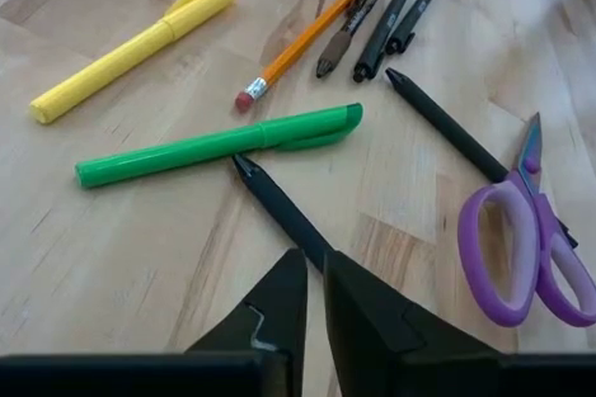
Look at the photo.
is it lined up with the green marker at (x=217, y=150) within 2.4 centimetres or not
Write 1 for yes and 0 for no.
0

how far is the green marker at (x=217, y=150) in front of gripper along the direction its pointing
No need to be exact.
The axial distance from the jaws to the green marker at (x=217, y=150) is 0.07 metres.

